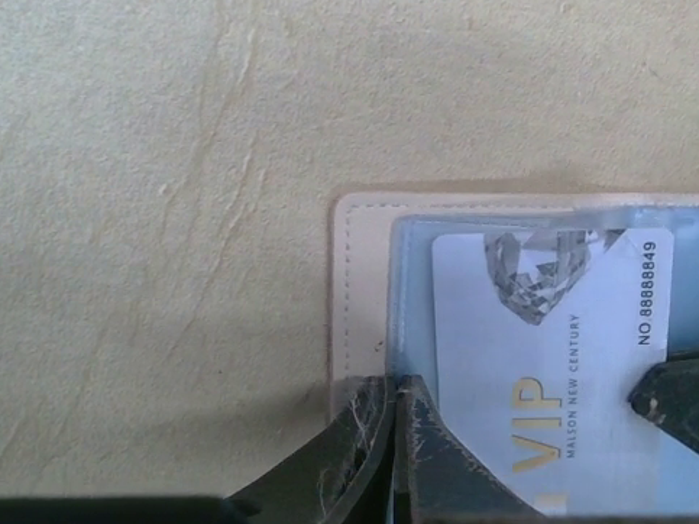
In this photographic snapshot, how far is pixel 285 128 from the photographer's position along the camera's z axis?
133mm

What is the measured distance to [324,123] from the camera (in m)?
0.134

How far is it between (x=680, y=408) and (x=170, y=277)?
0.380 feet

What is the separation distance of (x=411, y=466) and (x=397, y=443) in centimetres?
1.1

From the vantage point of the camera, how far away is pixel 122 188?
13.0 cm

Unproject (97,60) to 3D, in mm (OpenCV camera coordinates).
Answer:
(-46, -37, 123)

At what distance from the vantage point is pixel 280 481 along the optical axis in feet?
0.269

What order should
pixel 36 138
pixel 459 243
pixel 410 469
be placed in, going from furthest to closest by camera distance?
pixel 459 243
pixel 36 138
pixel 410 469

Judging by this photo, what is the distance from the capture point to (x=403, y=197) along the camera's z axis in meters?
0.142

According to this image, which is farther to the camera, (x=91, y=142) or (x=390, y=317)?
(x=390, y=317)

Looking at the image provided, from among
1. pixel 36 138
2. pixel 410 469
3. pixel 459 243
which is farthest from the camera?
pixel 459 243

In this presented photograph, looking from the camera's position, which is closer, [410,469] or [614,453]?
[410,469]

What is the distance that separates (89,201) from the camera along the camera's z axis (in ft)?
0.423

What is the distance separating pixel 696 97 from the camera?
0.152m

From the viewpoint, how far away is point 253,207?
0.446 feet

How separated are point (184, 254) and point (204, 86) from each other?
0.034 meters

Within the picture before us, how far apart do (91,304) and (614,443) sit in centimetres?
13.0

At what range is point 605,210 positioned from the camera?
0.499 ft

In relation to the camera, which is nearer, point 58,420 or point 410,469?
point 410,469

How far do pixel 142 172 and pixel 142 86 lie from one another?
17 mm

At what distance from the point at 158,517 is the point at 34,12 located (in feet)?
0.370

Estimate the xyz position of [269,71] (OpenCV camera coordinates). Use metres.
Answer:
(-0.016, -0.038, 0.130)

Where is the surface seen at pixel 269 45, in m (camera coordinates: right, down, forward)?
(-0.015, -0.043, 0.128)
